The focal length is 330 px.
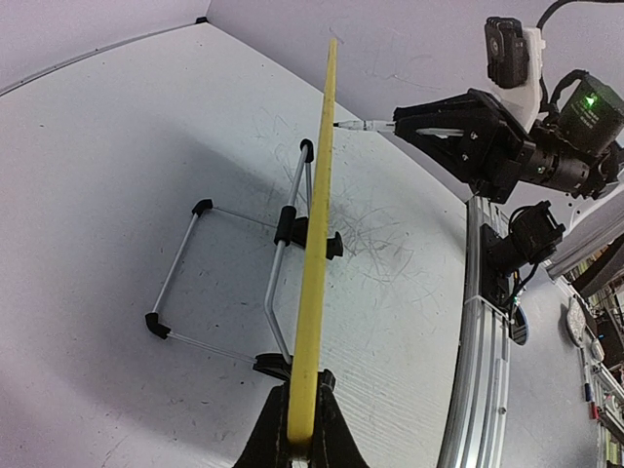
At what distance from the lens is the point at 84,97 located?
35.5 centimetres

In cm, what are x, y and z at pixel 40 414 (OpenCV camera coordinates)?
(-19.8, 14.1, 16.8)

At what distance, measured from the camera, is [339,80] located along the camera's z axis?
65.3 centimetres

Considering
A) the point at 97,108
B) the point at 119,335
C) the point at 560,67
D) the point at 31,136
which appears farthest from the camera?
the point at 560,67

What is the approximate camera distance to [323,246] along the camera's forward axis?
0.10 meters

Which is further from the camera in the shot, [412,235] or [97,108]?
[412,235]

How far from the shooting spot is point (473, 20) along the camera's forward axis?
472 mm

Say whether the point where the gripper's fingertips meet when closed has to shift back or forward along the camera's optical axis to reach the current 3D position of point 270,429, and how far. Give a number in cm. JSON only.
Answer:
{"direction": "back", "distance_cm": 2.7}

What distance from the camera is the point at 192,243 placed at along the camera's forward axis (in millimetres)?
320

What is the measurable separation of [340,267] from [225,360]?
0.18 meters

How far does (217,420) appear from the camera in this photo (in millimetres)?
234

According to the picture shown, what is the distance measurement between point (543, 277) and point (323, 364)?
2.185 feet

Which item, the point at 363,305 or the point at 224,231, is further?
the point at 363,305

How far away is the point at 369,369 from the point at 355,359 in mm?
19

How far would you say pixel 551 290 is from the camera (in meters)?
0.65

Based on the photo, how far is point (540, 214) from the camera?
1.441 feet

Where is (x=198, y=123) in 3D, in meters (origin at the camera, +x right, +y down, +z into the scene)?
(-0.144, -0.143, 0.425)

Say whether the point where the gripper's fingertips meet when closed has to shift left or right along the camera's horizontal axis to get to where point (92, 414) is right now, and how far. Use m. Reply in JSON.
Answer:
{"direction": "left", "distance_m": 0.161}

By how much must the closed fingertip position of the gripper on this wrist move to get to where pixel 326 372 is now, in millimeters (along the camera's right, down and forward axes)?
(19, 72, 172)

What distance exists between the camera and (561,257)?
0.65 metres

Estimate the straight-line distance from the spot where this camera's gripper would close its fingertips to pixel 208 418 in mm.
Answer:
189

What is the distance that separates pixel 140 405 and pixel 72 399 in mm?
56

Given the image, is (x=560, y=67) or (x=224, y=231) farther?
(x=560, y=67)

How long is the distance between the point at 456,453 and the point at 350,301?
22.7cm

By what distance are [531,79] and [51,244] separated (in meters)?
0.43

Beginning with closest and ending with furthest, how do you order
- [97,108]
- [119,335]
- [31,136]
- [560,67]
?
[119,335] → [31,136] → [97,108] → [560,67]

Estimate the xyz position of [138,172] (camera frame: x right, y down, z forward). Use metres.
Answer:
(-0.183, -0.062, 0.336)
